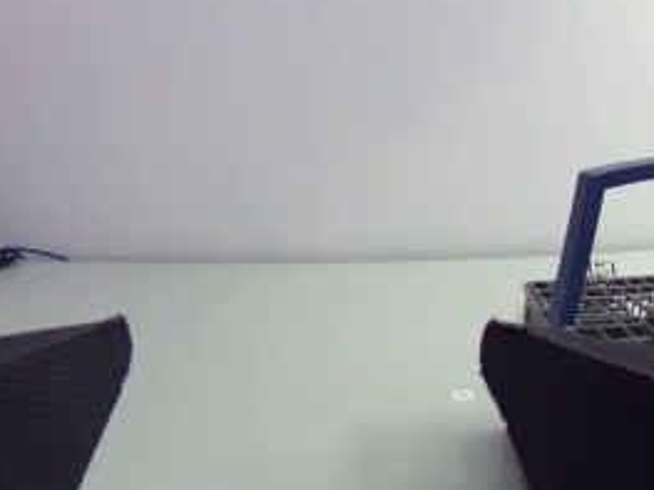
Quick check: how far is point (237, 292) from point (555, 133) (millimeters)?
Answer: Approximately 518 mm
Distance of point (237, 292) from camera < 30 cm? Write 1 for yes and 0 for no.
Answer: 0
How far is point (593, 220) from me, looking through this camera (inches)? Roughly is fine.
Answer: Approximately 11 in
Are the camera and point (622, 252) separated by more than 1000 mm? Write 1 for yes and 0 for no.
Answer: 0
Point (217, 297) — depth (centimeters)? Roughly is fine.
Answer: Approximately 67 cm
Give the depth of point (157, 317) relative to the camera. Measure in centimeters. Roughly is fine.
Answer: Approximately 61 cm
